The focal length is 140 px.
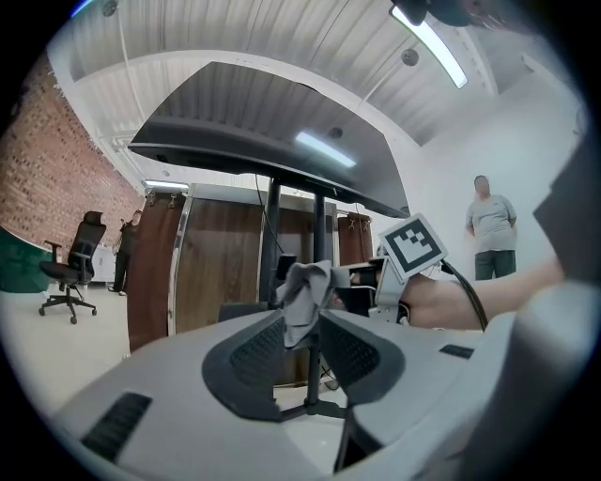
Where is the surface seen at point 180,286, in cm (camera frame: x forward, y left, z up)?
(47.8, 50.8, -20.5)

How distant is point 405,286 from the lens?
0.146m

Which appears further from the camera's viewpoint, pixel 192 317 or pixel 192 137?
pixel 192 317

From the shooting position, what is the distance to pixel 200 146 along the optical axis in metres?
0.327

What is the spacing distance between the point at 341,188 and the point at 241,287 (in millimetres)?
579

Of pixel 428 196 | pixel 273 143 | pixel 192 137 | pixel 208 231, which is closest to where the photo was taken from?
pixel 192 137

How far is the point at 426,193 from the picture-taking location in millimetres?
2080

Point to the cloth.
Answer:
(305, 285)

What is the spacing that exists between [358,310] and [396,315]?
0.202 feet

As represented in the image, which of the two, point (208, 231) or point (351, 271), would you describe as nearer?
point (351, 271)

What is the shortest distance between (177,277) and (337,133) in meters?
1.024

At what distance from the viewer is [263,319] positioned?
9.1 cm

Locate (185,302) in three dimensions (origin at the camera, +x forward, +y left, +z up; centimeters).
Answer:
(46.7, 48.4, -27.5)

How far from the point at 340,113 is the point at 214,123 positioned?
771 mm

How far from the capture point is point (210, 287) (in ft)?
1.708

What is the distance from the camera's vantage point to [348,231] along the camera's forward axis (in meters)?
0.826

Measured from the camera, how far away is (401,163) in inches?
93.60

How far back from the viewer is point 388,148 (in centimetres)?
89.3
